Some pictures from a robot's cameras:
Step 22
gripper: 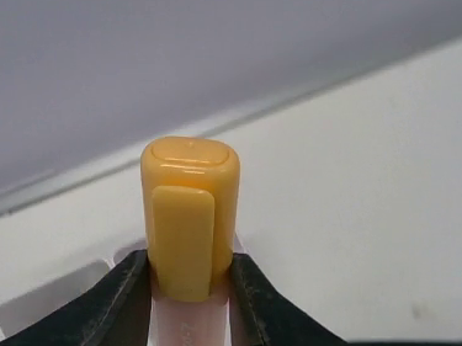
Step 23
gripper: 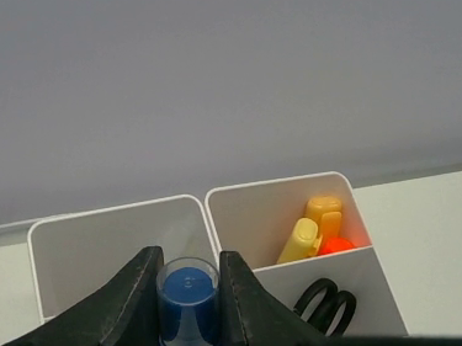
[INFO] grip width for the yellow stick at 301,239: 2 cm
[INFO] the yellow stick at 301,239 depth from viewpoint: 28 cm
